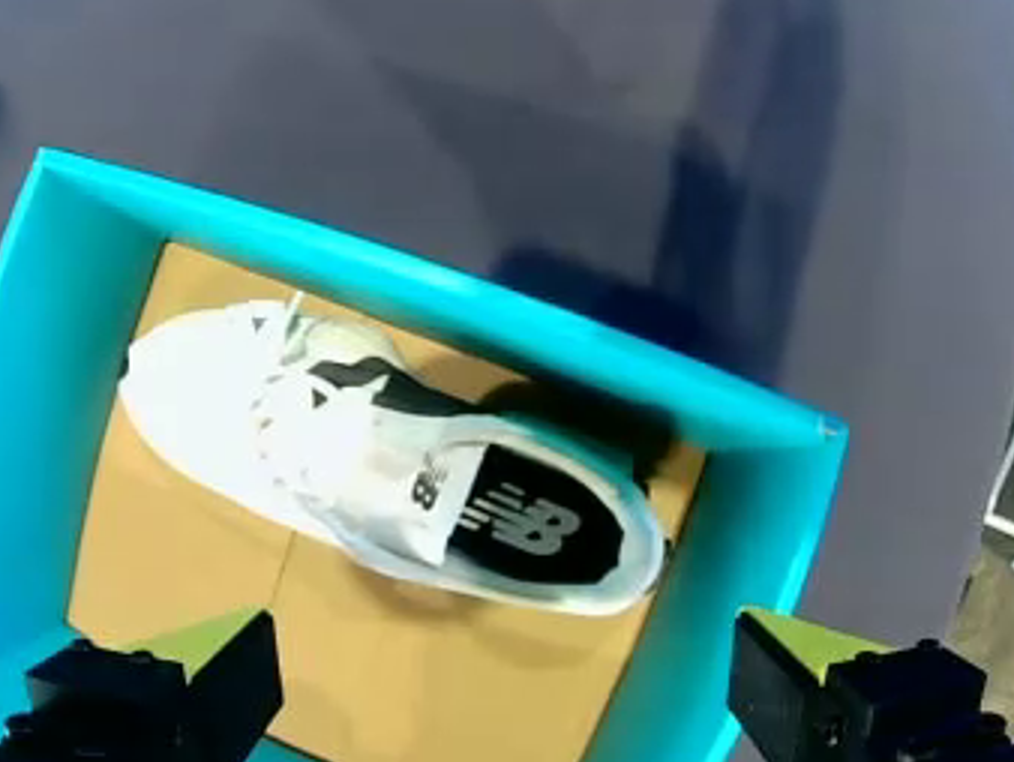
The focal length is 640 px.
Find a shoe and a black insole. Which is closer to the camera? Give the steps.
Shoe: at (295, 415), depth ≈ 26.9 cm
Black insole: at (535, 526), depth ≈ 30.4 cm
Depths: 26.9 < 30.4
Answer: shoe
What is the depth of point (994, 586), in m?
1.12
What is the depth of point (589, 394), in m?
0.33
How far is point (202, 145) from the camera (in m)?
0.37
